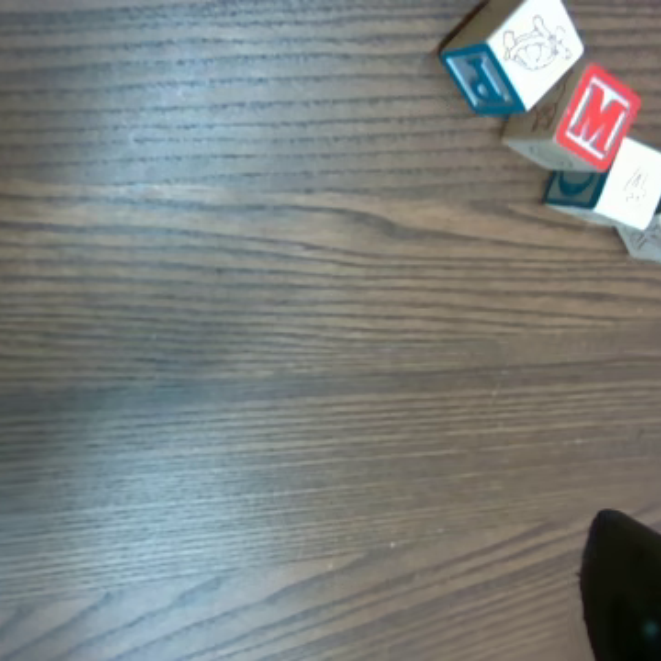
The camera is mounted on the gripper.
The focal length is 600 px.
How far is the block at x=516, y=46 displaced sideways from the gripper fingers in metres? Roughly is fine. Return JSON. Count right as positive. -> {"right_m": 0.08}
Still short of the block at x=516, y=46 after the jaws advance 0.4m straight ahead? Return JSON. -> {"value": false}
